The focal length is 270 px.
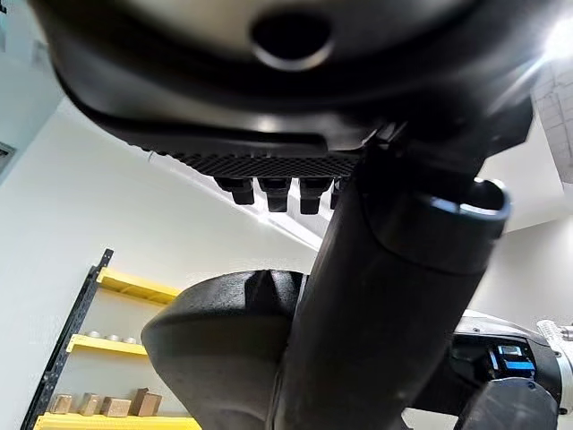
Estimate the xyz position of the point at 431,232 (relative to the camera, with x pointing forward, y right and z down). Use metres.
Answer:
(0.063, 0.031, 0.001)

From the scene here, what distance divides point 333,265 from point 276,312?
0.042 meters

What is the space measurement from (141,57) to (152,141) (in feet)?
0.064

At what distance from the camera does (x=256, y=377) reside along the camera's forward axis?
0.375ft

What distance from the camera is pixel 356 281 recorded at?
72mm

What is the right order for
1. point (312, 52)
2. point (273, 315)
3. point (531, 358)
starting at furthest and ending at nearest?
point (531, 358) > point (273, 315) > point (312, 52)

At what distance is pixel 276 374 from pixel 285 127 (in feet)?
0.317

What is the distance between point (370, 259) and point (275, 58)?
49 millimetres

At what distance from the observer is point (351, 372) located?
7.9 cm

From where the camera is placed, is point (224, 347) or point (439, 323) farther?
point (224, 347)

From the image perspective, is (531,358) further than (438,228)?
Yes

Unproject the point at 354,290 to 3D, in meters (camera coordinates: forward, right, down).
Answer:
(0.073, 0.015, 0.017)

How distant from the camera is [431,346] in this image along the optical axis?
0.242ft

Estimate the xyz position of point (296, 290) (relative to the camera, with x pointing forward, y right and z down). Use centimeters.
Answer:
(11.2, -0.1, 2.7)

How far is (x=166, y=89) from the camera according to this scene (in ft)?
0.167

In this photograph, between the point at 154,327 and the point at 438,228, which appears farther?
the point at 154,327

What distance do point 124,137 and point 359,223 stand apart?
59 mm

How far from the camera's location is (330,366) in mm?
81

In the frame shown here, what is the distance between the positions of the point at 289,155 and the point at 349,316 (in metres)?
0.046

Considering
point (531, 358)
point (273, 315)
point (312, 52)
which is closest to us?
point (312, 52)

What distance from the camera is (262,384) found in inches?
4.53

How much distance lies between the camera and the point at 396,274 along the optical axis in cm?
6.8

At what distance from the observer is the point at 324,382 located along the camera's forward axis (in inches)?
3.26
